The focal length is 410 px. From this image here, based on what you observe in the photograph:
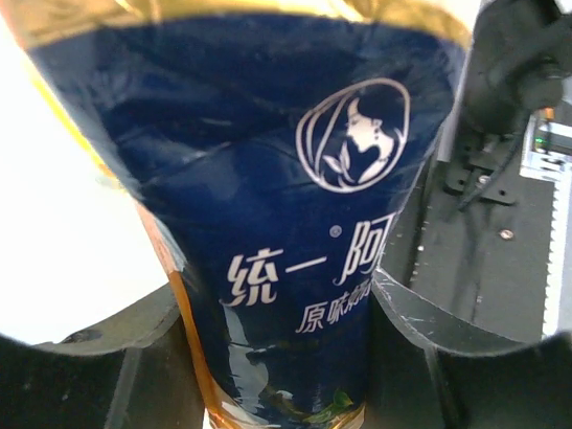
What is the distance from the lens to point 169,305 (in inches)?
3.71

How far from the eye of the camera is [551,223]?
387 mm

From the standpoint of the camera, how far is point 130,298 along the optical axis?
0.395 m

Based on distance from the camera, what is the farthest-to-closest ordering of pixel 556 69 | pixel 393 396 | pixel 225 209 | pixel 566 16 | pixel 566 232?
pixel 566 232 → pixel 556 69 → pixel 566 16 → pixel 393 396 → pixel 225 209

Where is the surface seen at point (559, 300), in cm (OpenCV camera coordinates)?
(24.7, 7.8, 36.3)

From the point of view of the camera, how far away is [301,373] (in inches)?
3.58

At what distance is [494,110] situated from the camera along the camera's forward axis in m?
0.387

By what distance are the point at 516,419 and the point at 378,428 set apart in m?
0.065

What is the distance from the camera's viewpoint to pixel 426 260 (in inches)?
15.14

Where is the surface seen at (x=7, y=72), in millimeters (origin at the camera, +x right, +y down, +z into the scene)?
(-348, -177, 508)

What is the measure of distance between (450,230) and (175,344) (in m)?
0.358

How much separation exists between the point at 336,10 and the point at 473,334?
0.061 meters

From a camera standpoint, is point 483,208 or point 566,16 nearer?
point 566,16

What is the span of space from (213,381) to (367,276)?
48mm

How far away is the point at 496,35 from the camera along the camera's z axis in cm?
32.4

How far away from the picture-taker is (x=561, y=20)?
283 mm

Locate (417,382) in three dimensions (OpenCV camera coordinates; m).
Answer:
(0.022, 0.028, 0.069)

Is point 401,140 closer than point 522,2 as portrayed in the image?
Yes

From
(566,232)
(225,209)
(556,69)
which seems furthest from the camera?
(566,232)

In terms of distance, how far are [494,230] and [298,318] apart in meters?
0.366

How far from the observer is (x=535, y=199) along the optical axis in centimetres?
39.6

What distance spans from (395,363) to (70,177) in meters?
0.454

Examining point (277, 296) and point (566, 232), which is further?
point (566, 232)
